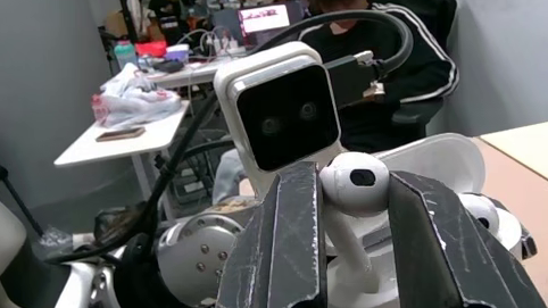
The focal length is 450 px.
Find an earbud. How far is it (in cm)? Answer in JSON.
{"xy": [356, 179], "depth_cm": 9.9}
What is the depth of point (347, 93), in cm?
21.1
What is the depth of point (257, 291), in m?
0.060
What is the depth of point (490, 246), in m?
0.069
